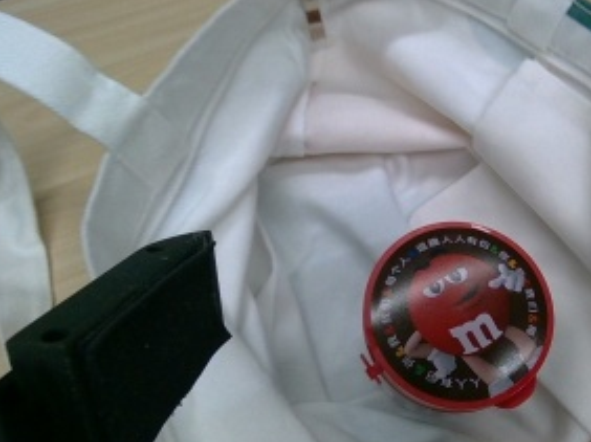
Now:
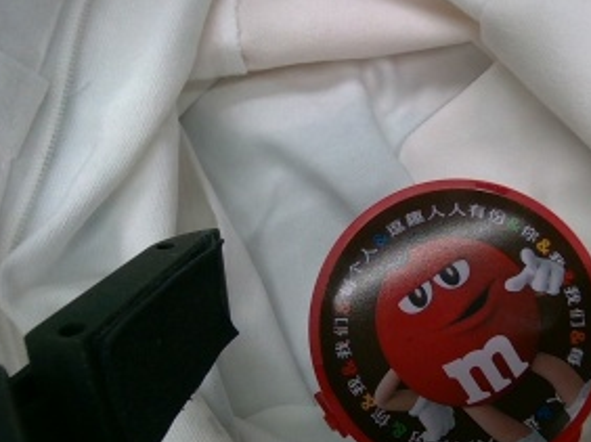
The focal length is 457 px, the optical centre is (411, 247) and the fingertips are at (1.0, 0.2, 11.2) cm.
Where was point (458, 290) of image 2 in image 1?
[460, 284]
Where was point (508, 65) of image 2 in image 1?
[490, 164]
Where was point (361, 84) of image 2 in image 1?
[384, 171]
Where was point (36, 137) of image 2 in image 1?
[173, 181]
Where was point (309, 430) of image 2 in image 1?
[332, 419]
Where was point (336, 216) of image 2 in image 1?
[358, 263]
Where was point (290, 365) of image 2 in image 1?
[315, 374]
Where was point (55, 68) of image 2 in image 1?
[193, 139]
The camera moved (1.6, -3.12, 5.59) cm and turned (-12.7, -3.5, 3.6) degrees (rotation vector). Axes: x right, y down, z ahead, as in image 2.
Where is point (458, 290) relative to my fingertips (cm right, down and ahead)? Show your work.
Same point in image 1: (460, 284)
Lens distortion: small
Without the rotation = (460, 284) rotated by (12.7, 3.5, -3.6) degrees = (488, 178)
Shift in y = 178 − 290 = -112 px
Pixels from centre = 178 − 247 = -69 px
Depth = (focal length × move down − pixels from centre × move ahead) ÷ shift = (457 × (-3.12) − (-69) × 5.59) ÷ (-112) = (-1425.84 − (-385.71)) ÷ (-112) = -1040.13 ÷ (-112) = 9.3 cm
Right of the camera = (x − centre x) × depth ÷ focal length = (458 − 411) × 9.3 ÷ 457 = 1.0 cm
Down from the camera = (y − centre y) × depth ÷ focal length = (290 − 247) × 9.3 ÷ 457 = 0.9 cm
From the fingertips = (right, down, depth) − fingertips = (1.0, 0.9, 9.3) − (1.0, 0.2, 11.2) = (0.0, 0.7, -1.9) cm
Between the fingers? yes
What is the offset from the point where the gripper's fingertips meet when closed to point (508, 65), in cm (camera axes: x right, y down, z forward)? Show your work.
Same point in image 1: (490, 164)
Lens distortion: small
Without the rotation = (490, 164) rotated by (12.7, 3.5, -3.6) degrees = (517, 45)
Shift in y = 45 − 65 = -20 px
Pixels from centre = 45 − 247 = -202 px
Depth = (focal length × move down − pixels from centre × move ahead) ÷ shift = (457 × (-3.12) − (-202) × 5.59) ÷ (-20) = (-1425.84 − (-1129.18)) ÷ (-20) = -296.66 ÷ (-20) = 14.8 cm
Right of the camera = (x − centre x) × depth ÷ focal length = (508 − 411) × 14.8 ÷ 457 = 3.1 cm
Down from the camera = (y − centre y) × depth ÷ focal length = (65 − 247) × 14.8 ÷ 457 = -5.9 cm
From the fingertips = (right, down, depth) − fingertips = (3.1, -5.9, 14.8) − (1.0, 0.2, 11.2) = (2.1, -6.1, 3.6) cm
Between the fingers? no
